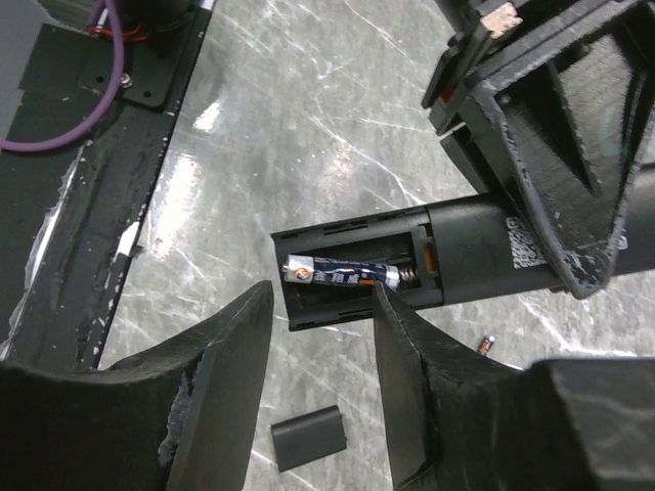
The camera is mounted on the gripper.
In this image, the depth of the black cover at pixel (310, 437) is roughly 0.346 m.
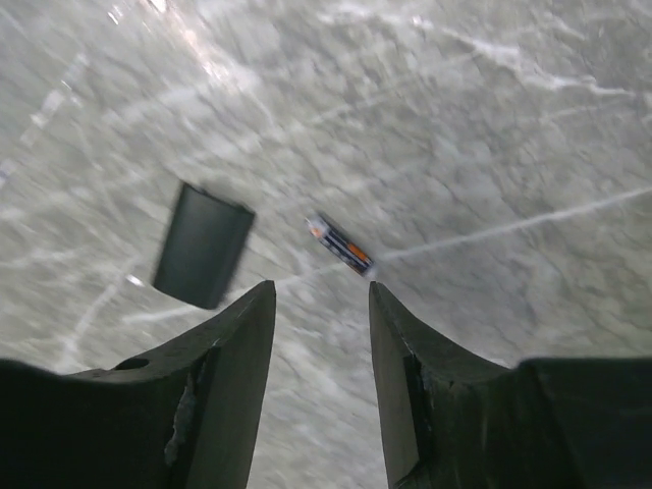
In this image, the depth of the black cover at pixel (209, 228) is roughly 0.199 m.
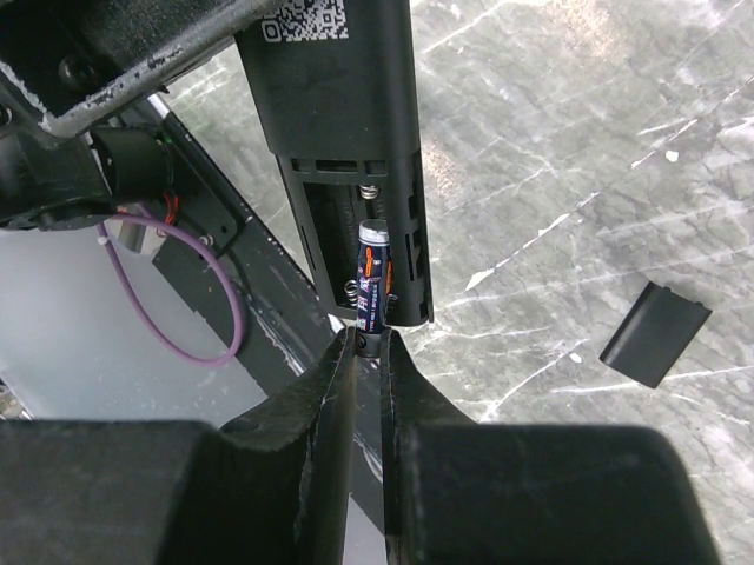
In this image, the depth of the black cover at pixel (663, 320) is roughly 0.289 m.
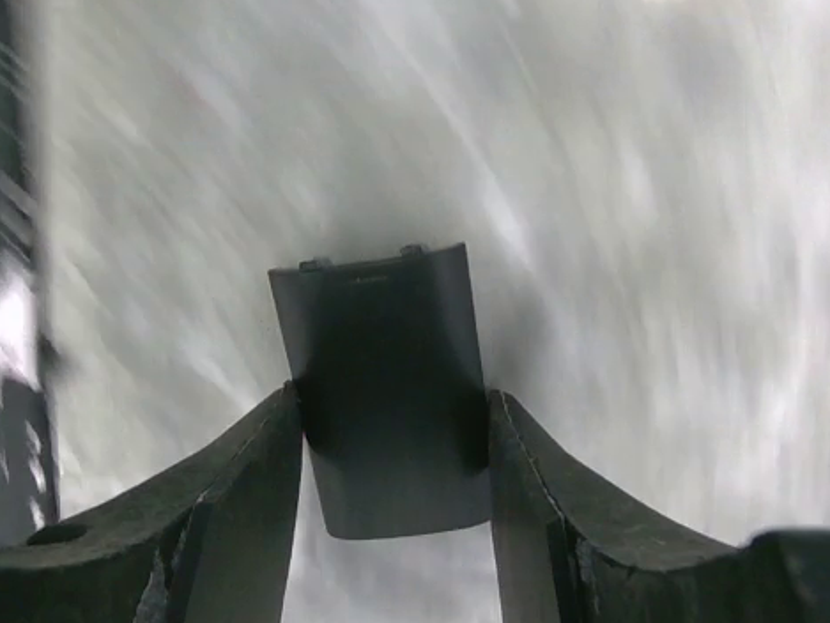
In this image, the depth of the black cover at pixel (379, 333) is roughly 0.128 m.
